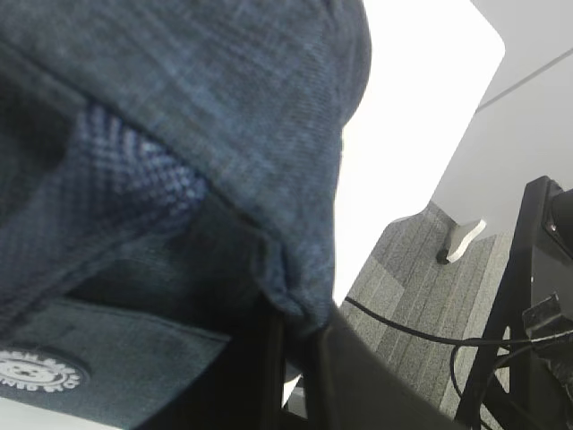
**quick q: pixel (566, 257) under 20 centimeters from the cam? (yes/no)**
no

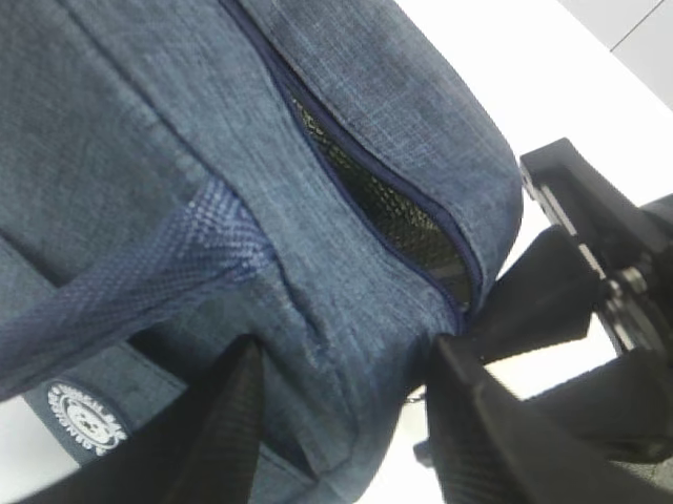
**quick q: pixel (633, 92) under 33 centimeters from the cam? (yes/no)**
no

